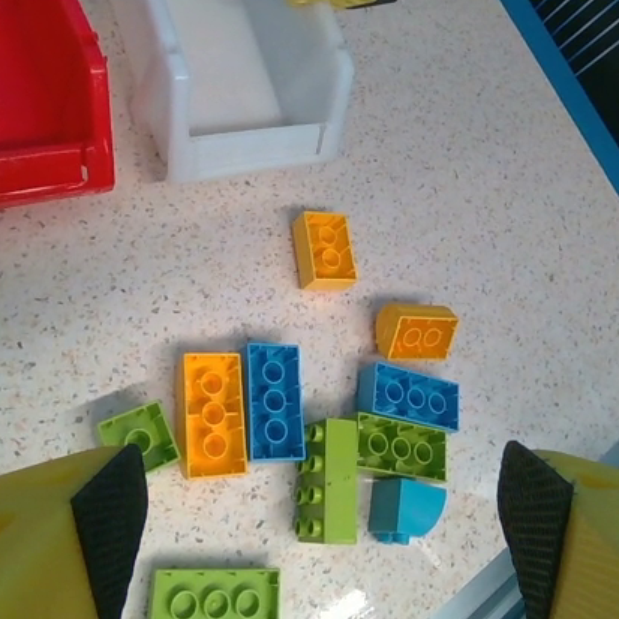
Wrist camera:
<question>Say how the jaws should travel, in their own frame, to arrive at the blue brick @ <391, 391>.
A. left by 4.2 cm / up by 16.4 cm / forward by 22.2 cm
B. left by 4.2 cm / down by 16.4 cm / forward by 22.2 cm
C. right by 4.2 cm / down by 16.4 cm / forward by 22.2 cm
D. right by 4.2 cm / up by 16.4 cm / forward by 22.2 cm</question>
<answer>C.</answer>
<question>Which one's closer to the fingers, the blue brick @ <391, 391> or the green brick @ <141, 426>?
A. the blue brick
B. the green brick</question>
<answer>B.</answer>
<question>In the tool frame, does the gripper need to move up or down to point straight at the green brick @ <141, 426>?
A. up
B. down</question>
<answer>B.</answer>
